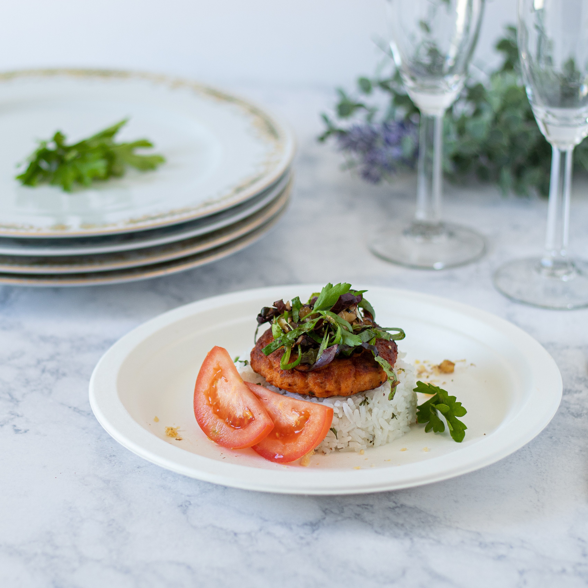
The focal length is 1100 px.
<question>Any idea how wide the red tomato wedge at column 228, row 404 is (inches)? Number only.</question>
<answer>1.2</answer>
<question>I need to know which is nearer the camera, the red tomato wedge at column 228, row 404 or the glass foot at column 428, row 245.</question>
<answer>red tomato wedge</answer>
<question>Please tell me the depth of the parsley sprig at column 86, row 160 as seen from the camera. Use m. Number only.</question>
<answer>0.763</answer>
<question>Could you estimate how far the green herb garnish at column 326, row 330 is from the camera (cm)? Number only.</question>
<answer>53.1</answer>
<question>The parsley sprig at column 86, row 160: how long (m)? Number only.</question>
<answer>0.103</answer>
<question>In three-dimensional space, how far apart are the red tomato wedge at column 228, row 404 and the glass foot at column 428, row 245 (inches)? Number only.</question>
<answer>11.4</answer>
